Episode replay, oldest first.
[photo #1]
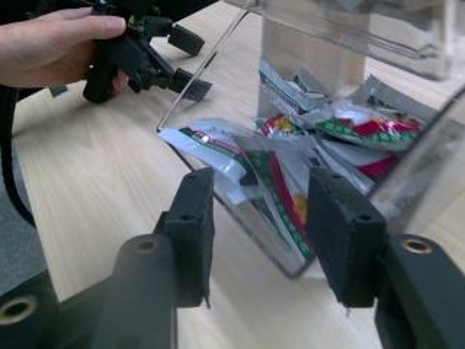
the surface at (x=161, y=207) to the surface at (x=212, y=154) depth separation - 8.7 centimeters
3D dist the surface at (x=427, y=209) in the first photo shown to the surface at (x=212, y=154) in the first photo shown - 12.2 centimeters
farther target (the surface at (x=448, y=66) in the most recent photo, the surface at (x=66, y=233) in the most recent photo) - the surface at (x=66, y=233) in the most recent photo
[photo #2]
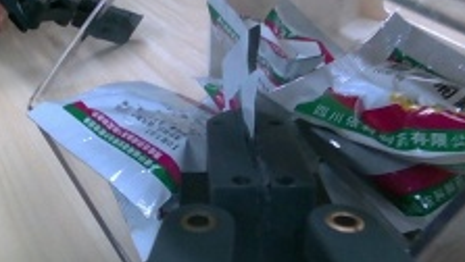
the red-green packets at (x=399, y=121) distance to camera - 12.5 centimeters
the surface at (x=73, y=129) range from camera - 14.8 centimeters
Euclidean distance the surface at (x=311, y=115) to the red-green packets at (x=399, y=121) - 2.4 centimeters
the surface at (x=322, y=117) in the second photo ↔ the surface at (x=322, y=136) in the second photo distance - 1.5 centimeters
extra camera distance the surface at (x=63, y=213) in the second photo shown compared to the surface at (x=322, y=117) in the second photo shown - 8.7 centimeters
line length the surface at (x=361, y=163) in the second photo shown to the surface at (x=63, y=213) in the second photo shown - 14.7 centimeters
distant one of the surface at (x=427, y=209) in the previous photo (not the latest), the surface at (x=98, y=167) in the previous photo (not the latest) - the surface at (x=98, y=167) in the previous photo (not the latest)
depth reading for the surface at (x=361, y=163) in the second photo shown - 15.2 centimeters
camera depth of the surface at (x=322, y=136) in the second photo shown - 14.8 centimeters
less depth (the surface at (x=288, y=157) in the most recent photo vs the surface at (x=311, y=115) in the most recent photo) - the surface at (x=288, y=157) in the most recent photo
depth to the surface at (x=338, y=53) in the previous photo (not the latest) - 26.8 centimeters
